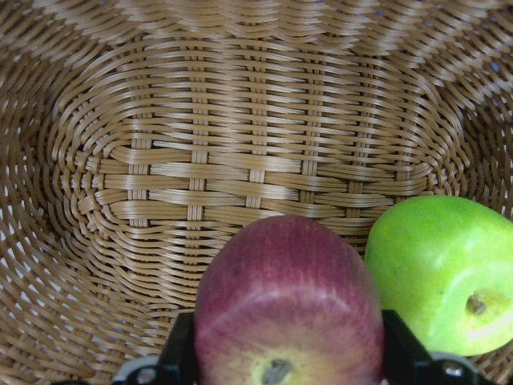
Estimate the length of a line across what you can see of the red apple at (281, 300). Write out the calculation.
Real size ≈ 6.8 cm
Opposite edges: (197, 300), (378, 300)
Size in pixels = 378 - 197 = 181 px
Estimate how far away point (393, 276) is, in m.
0.18
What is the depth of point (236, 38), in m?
0.20
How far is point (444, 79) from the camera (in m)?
0.22
